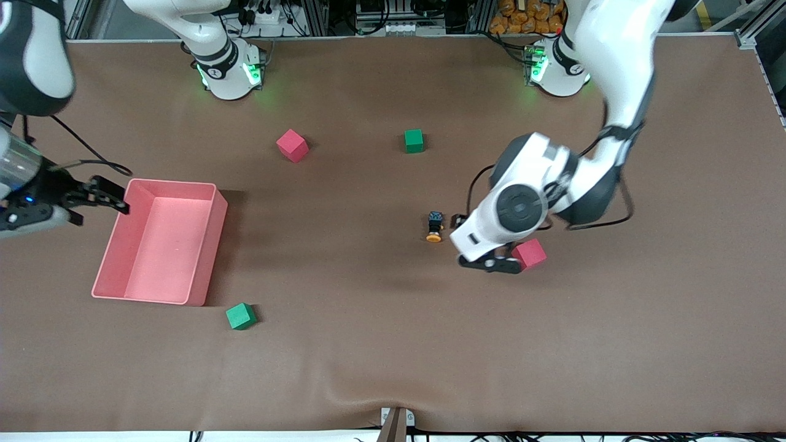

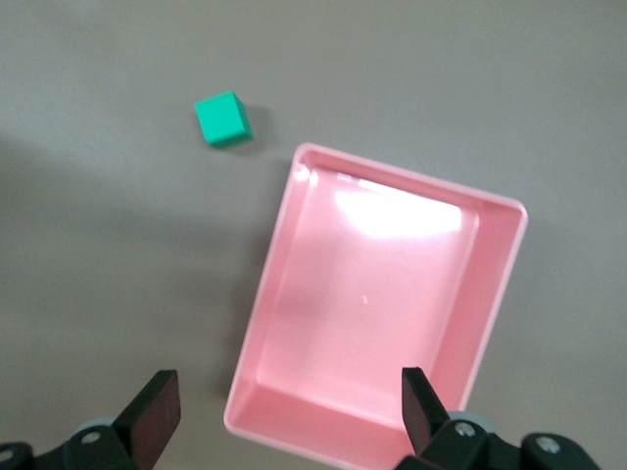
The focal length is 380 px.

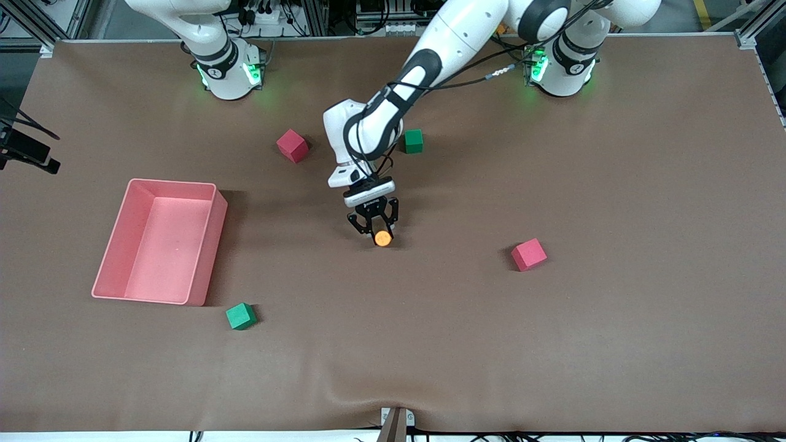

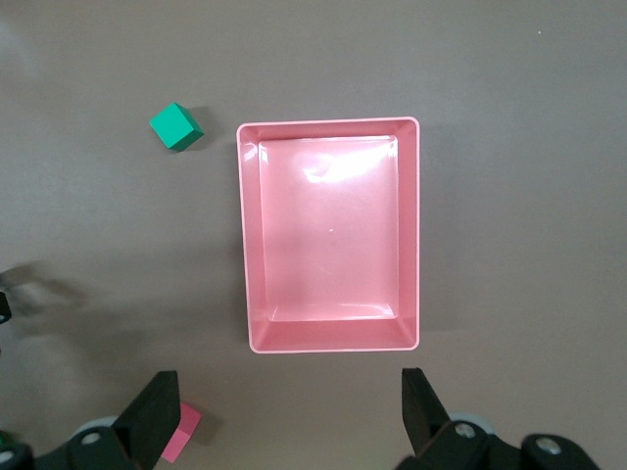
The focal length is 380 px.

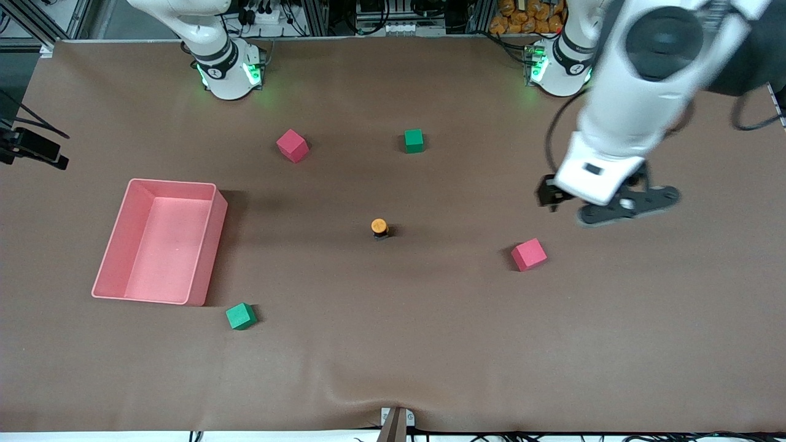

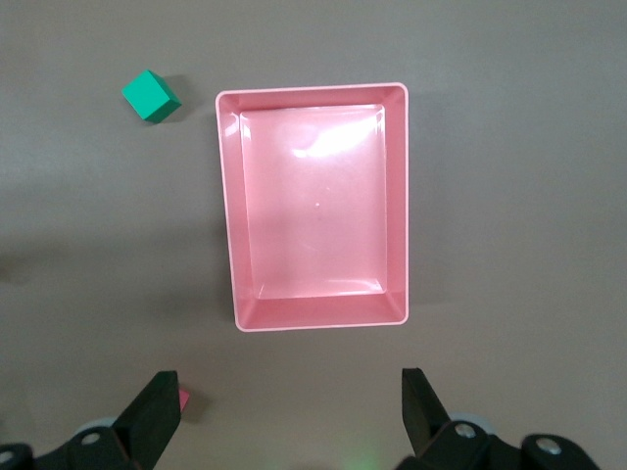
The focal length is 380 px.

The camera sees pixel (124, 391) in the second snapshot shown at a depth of 52.5 centimetres.
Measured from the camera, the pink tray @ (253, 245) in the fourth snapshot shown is 56.6 centimetres away.
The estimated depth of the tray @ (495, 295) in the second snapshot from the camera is 38.9 centimetres.
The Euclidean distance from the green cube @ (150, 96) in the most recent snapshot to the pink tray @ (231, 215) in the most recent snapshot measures 19.8 centimetres.
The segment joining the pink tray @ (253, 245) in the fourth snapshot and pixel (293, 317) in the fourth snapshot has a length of 15.2 centimetres.
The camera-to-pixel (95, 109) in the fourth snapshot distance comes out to 60.1 centimetres.
